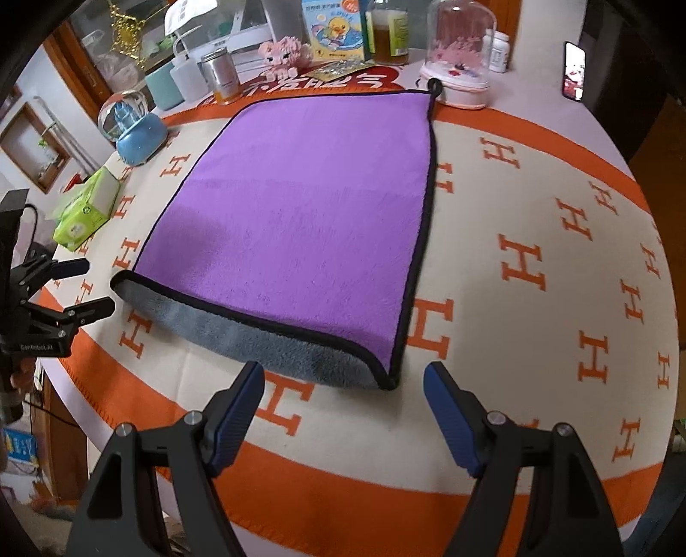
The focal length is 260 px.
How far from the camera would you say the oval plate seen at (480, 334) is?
This image doesn't seem to have an oval plate in it.
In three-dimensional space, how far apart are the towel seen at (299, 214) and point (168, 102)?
~566 millimetres.
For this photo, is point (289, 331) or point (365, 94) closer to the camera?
Point (289, 331).
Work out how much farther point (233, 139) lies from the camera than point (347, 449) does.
~126 millimetres.
